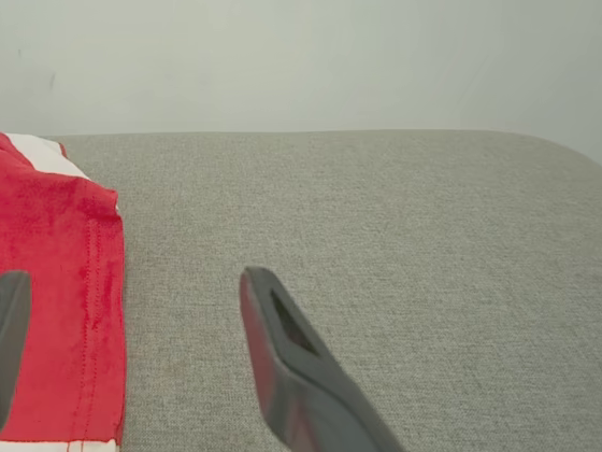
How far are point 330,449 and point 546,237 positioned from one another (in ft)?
1.07

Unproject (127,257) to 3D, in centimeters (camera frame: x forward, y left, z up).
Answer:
(28.3, 9.6, -1.7)

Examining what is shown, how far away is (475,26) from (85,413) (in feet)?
2.08

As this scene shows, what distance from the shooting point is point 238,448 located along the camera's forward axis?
0.20m

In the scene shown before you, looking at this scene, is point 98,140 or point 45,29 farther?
point 45,29

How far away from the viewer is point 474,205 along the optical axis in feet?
1.29

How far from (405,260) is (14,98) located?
1.721ft

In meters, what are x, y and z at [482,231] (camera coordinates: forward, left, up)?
(0.363, -0.107, -0.005)

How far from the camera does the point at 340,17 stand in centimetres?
64.4

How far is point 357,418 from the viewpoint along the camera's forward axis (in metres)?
0.08

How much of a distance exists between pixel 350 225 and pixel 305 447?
0.27 m

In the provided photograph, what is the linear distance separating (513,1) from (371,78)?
6.46 inches

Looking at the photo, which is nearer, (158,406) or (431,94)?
(158,406)

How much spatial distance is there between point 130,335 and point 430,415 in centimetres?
13.4

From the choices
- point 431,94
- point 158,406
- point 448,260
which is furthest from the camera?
point 431,94

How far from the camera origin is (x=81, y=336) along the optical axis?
21.9 centimetres

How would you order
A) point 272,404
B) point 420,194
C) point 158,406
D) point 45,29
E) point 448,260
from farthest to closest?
point 45,29 > point 420,194 > point 448,260 > point 158,406 > point 272,404

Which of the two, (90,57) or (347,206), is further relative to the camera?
(90,57)

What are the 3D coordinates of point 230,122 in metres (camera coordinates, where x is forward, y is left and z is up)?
(0.673, 0.089, 0.131)

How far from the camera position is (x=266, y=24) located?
2.063 ft

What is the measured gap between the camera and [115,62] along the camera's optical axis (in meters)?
0.61

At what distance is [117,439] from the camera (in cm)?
18.8

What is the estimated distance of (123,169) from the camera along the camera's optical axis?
14.95 inches
